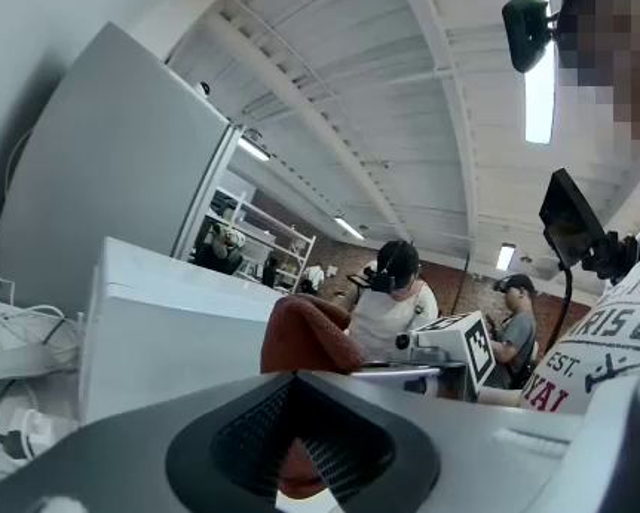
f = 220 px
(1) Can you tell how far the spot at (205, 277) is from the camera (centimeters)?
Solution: 39.8
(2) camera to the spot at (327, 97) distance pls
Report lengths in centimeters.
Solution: 210.8
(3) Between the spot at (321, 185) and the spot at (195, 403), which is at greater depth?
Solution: spot at (321, 185)
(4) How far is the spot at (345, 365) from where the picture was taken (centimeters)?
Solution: 14.9
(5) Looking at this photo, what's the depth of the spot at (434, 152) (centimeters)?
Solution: 235.5
